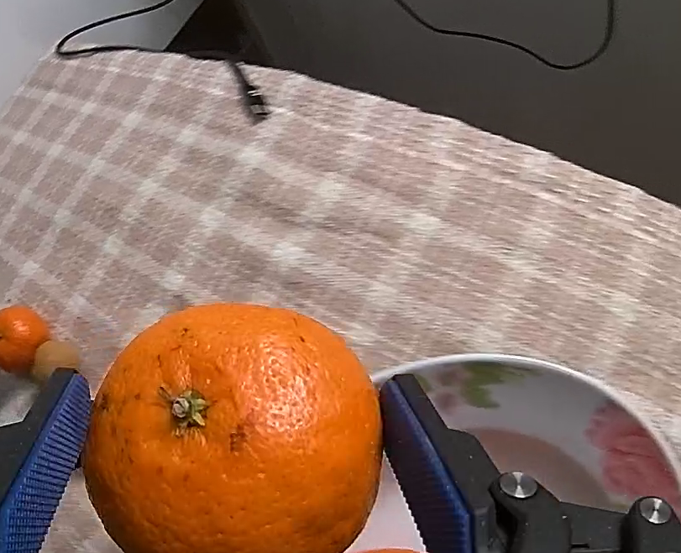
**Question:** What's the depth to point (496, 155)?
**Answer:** Close to 23.7 cm.

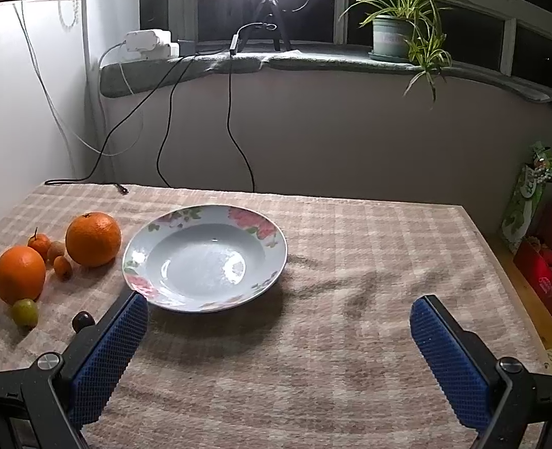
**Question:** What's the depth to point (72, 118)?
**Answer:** Close to 64.1 cm.

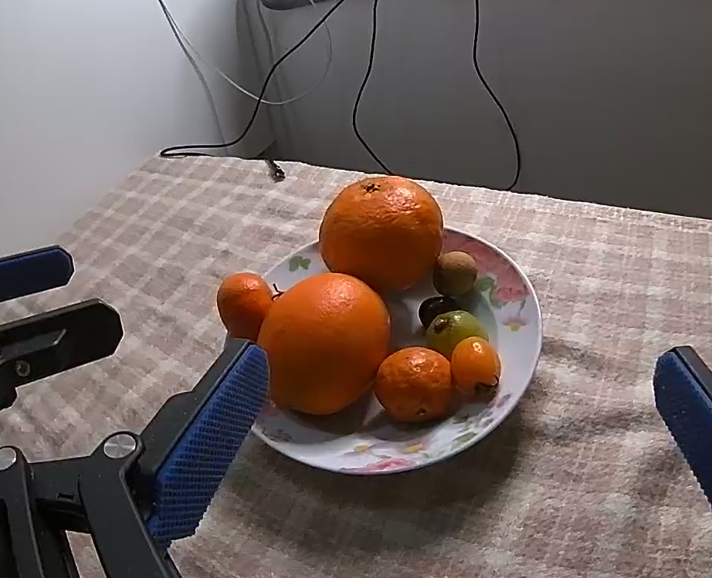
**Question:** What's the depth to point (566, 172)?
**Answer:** Close to 61.0 cm.

